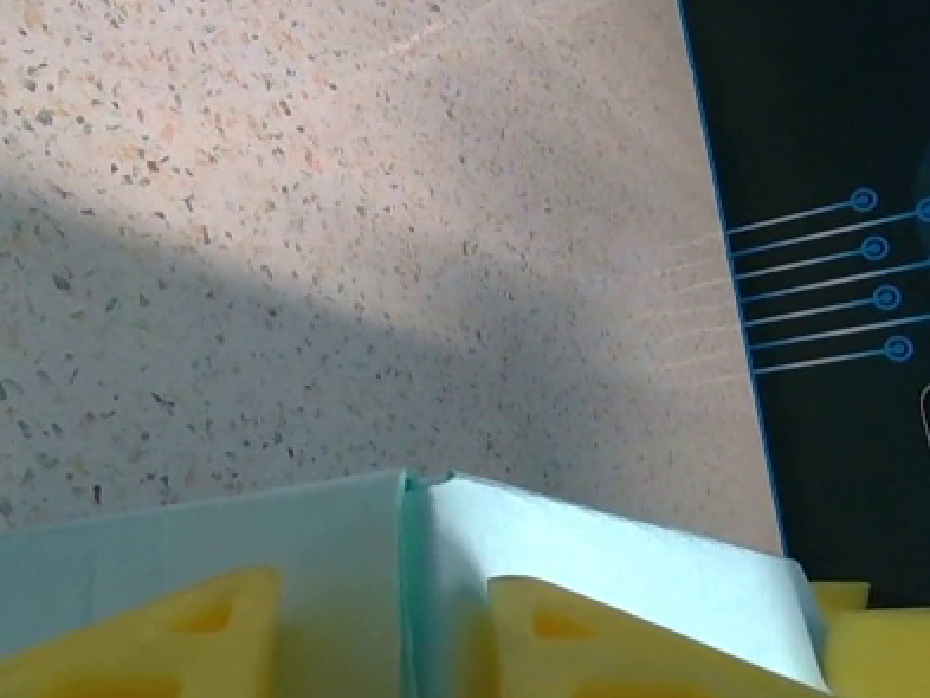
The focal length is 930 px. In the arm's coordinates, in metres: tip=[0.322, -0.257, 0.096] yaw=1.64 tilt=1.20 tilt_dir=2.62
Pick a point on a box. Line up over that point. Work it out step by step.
Box: pixel (320, 540)
Spot straight below the gripper: (379, 625)
Error right in the picture ~ -0.010 m
Error up in the picture ~ 0.007 m
Picture right, in the arm's axes = (cos(yaw), sin(yaw)) = (cos(1.64), sin(1.64)) = (-0.069, 0.998)
Picture up, in the arm's axes = (-sin(yaw), cos(yaw)) = (-0.998, -0.069)
Move = error right * picture right + error up * picture up = -0.010 * (-0.069, 0.998) + 0.007 * (-0.998, -0.069) = (-0.006, -0.010) m
Goal = tip + move = (0.322, -0.257) + (-0.006, -0.010) = (0.316, -0.267) m
Distance to move = sqrt((-0.006)**2 + (-0.010)**2) = 0.012 m
Lined up to begin with (within 0.02 m)? 0.012 < 0.02, so yes
